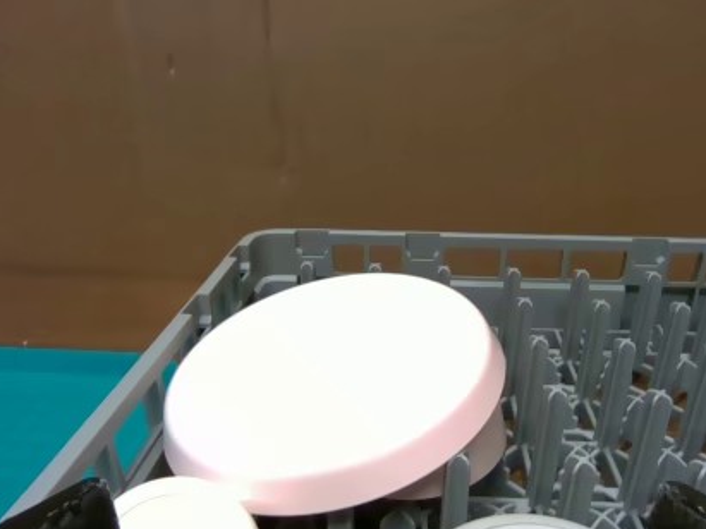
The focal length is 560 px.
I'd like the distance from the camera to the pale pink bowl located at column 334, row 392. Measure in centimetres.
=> 27.2 centimetres
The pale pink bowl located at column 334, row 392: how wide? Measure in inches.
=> 6.6 inches
